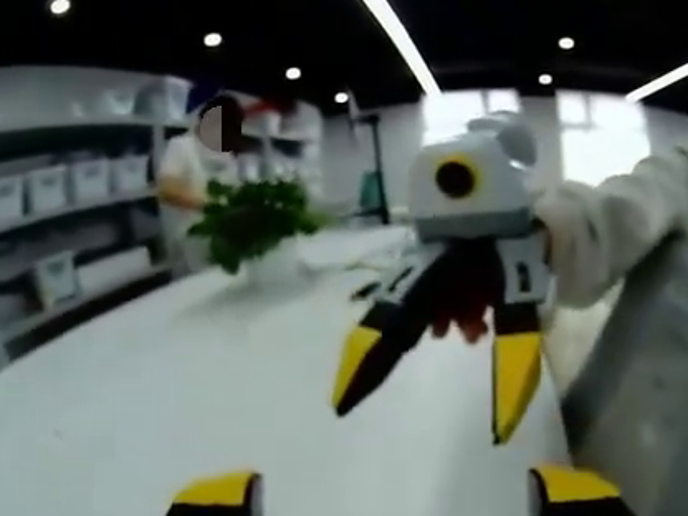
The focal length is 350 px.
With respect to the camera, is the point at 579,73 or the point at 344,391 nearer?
the point at 344,391

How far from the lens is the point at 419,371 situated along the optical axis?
39.8 centimetres

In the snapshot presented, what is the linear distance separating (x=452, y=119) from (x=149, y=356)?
5.094 m

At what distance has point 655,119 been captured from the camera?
3.434 m

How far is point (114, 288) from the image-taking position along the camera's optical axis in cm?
210.8

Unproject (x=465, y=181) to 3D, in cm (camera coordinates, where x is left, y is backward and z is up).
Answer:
(-6.8, -19.1, 4.6)

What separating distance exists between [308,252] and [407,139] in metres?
4.045

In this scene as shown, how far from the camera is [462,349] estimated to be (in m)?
0.433

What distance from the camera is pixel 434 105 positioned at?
15.744ft

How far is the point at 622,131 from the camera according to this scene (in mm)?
3737

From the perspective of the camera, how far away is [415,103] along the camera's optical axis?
16.031 ft

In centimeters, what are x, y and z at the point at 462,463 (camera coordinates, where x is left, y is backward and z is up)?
(-9.2, -23.5, -16.4)

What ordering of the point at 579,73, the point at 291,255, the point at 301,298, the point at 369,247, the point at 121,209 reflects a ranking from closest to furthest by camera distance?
the point at 301,298
the point at 291,255
the point at 369,247
the point at 121,209
the point at 579,73

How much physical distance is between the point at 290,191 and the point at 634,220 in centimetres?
75.9

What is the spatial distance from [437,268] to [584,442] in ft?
0.731

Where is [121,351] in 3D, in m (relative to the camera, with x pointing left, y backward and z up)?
(0.459, -0.594, -0.167)

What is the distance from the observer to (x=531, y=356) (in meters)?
0.132

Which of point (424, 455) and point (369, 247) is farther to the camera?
point (369, 247)

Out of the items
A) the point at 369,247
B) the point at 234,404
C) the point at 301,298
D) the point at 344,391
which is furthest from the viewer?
the point at 369,247

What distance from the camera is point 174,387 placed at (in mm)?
431

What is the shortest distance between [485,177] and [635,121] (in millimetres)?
5771

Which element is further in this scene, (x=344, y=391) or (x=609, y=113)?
(x=609, y=113)

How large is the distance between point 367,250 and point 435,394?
947 millimetres
